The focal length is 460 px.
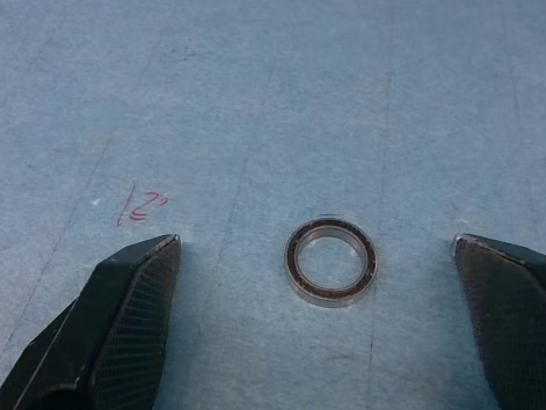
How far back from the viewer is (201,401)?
9.4 centimetres

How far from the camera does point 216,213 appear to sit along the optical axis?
12.2cm

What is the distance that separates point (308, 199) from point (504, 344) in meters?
0.058

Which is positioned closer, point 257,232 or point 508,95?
point 257,232

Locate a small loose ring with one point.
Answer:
[330,262]

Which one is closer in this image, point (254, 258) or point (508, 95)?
point (254, 258)

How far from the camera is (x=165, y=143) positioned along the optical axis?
13.6cm

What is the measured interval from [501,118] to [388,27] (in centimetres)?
5.5

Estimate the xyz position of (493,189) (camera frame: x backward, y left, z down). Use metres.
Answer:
(-0.127, -0.060, -0.004)

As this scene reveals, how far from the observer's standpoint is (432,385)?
0.096 metres

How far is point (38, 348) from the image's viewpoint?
0.065m

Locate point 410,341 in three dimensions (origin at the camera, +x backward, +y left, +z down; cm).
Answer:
(-10.2, -3.0, 3.0)

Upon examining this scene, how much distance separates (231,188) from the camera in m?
0.126

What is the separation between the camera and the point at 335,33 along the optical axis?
0.549 ft

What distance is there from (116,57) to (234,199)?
77mm

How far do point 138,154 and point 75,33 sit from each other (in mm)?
70

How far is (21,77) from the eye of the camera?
0.155 m

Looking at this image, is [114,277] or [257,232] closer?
[114,277]
